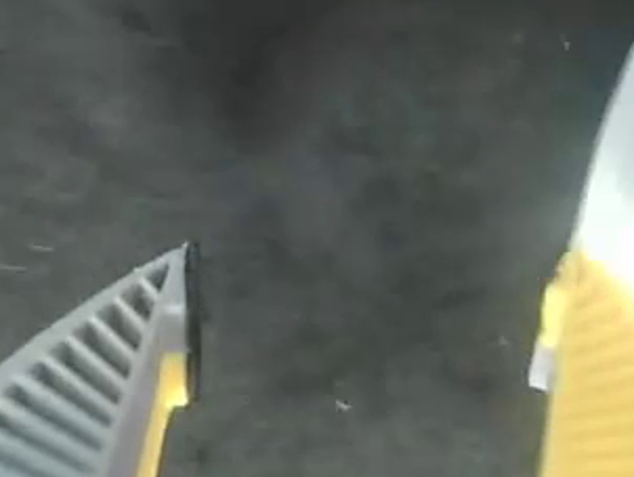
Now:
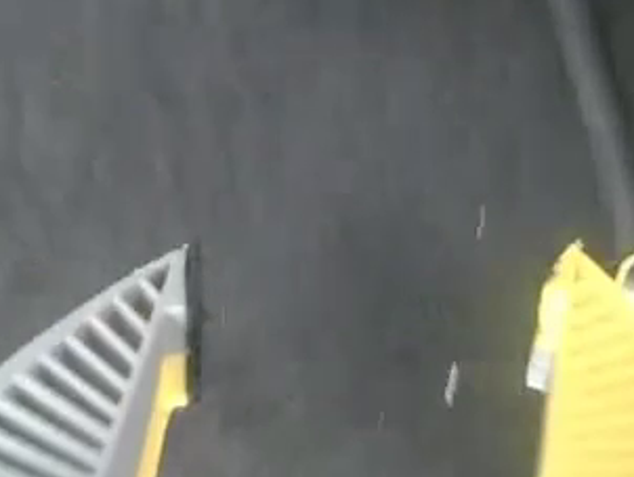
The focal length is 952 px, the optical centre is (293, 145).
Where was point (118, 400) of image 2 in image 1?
on the gripper
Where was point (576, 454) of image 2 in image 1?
on the gripper
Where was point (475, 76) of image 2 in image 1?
out of view
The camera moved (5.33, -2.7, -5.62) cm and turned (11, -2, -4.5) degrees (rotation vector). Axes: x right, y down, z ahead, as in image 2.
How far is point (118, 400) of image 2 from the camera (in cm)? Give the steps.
Match in image 1: it moves with the camera, so can't triangulate
Depth by eye ≈ 9.9 cm
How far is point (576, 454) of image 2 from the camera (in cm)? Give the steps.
Match in image 1: it moves with the camera, so can't triangulate
Depth by eye ≈ 9.0 cm
